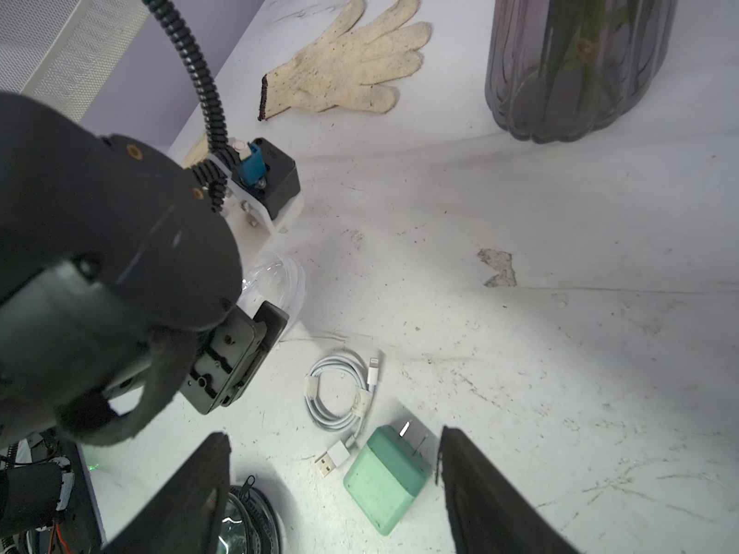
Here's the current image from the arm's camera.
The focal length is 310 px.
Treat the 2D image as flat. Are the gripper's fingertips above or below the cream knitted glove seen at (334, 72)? below
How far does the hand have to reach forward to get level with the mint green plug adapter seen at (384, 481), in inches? 2.4 in
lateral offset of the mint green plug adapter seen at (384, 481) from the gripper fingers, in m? 0.034 m to the right
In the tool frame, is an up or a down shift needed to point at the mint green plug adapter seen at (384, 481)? down
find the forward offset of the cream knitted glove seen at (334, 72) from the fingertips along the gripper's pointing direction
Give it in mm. 372 mm
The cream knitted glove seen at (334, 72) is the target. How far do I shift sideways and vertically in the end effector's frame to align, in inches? 0.1 in to the right, 4.7 in up
